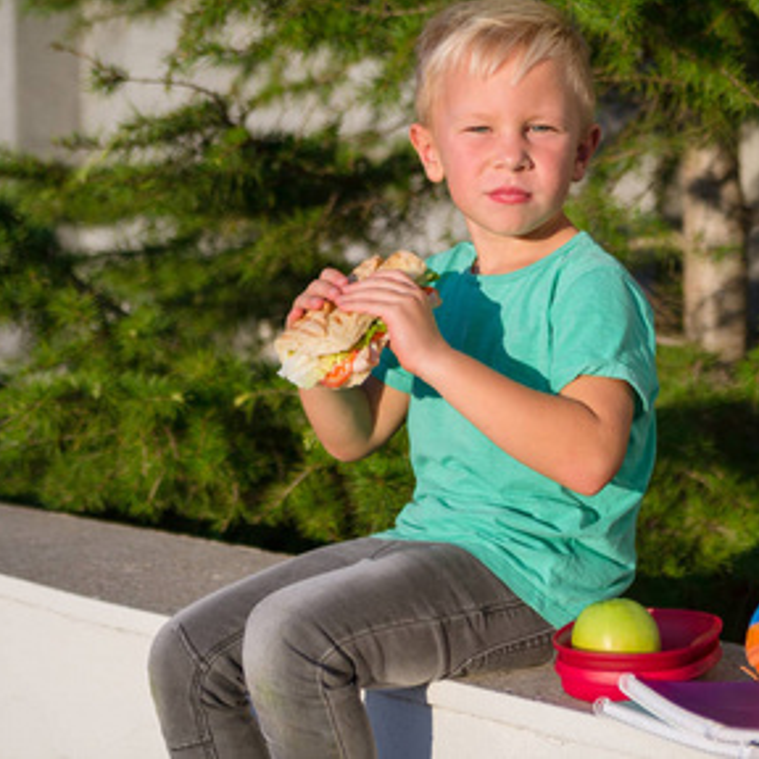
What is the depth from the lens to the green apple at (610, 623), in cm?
215.6
